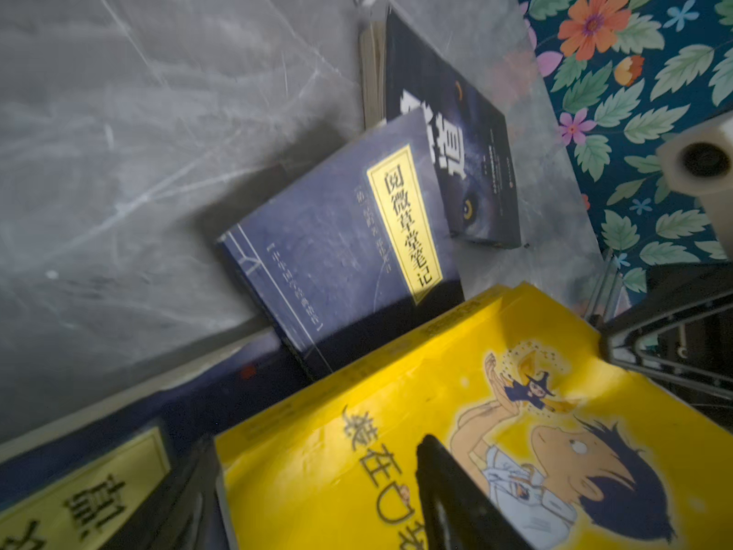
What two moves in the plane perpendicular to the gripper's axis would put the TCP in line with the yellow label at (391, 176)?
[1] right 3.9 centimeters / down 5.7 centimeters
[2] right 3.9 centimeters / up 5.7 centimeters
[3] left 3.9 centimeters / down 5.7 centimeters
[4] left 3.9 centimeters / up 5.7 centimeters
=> [2]
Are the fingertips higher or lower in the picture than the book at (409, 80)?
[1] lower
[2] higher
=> [1]
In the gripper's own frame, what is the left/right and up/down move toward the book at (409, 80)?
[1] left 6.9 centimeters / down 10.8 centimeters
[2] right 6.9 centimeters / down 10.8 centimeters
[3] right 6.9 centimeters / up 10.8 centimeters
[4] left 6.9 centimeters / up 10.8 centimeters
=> [3]
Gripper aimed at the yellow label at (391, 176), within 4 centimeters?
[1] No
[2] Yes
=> [1]
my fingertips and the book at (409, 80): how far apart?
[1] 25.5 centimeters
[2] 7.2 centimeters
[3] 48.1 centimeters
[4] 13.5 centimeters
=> [1]
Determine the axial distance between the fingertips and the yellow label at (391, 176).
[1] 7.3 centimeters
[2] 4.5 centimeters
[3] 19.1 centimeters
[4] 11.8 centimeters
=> [4]
